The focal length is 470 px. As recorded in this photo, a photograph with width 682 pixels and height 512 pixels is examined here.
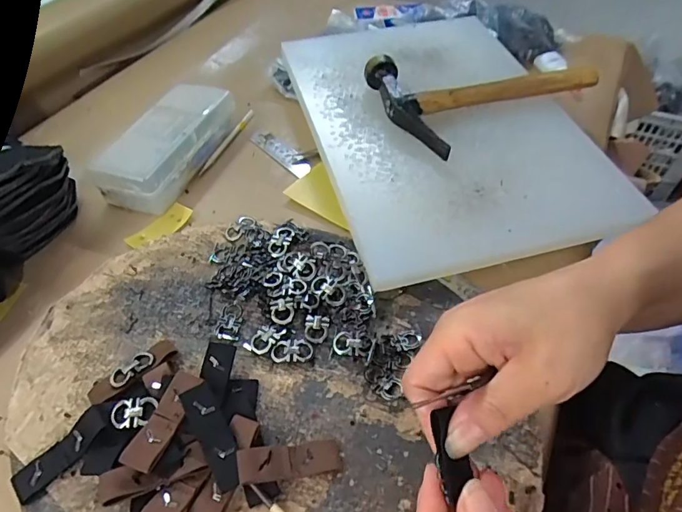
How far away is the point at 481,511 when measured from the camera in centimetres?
20.0

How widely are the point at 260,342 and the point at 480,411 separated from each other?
17.6 centimetres

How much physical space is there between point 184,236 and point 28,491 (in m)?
0.218

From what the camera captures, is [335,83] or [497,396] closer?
[497,396]

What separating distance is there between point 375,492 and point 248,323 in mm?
150

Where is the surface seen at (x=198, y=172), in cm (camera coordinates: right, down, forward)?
(-15.2, -8.9, 50.7)

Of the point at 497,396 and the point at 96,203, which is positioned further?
the point at 96,203

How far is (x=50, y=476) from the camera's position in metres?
0.290

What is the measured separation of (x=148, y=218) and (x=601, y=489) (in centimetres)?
44.4

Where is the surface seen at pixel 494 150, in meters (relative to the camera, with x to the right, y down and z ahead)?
(0.146, -0.101, 0.450)

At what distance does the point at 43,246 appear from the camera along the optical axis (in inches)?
17.42

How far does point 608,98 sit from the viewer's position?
2.298ft

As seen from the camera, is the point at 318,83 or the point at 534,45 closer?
the point at 318,83

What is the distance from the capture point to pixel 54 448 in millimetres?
299

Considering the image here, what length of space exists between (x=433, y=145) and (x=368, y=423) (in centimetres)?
26.3

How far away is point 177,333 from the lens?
0.359 metres

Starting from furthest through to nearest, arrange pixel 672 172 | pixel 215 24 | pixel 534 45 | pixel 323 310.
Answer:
pixel 672 172, pixel 215 24, pixel 534 45, pixel 323 310

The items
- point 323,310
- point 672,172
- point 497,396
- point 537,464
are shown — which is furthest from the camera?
point 672,172

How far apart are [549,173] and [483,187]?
0.074 meters

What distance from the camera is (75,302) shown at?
1.250 ft

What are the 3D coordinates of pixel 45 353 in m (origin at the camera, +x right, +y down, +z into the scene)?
(-0.218, 0.072, 0.350)

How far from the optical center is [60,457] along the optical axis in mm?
294

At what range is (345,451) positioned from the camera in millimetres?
298
